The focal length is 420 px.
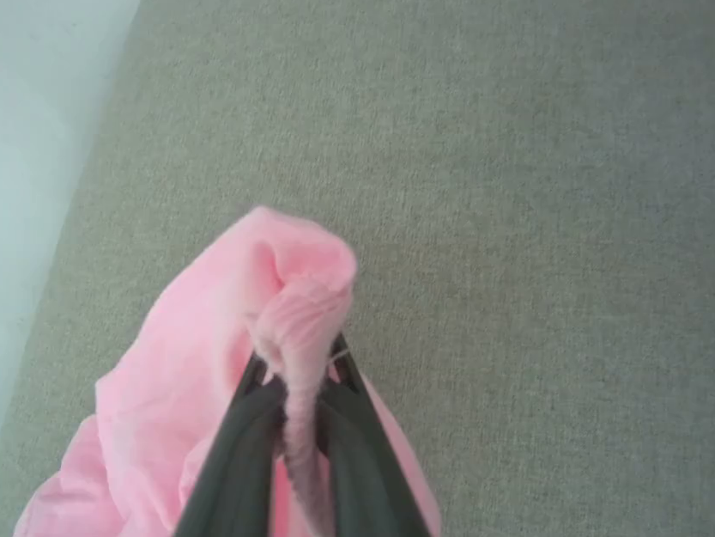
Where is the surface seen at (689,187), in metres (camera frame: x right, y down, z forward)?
(0.168, -0.041, 0.225)

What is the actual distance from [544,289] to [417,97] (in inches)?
5.38

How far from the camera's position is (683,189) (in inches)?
8.87

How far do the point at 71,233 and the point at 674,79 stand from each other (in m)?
0.42

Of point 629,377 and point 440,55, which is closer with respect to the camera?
point 629,377

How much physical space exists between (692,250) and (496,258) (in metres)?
0.09

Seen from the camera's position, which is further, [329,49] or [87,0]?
[87,0]

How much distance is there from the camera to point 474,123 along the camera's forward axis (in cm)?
25.1

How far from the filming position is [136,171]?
0.31 metres

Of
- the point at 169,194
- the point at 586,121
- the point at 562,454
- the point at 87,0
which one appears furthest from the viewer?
the point at 87,0

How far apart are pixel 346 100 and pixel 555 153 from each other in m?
0.13

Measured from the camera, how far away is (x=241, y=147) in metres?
0.28

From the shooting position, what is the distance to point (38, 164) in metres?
0.39

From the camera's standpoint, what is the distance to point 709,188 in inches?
8.82

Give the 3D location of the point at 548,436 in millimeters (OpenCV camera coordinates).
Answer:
(86, 76, 198)

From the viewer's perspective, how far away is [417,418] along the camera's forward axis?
207 millimetres

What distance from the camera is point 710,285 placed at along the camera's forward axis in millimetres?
211

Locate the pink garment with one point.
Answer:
[172, 373]
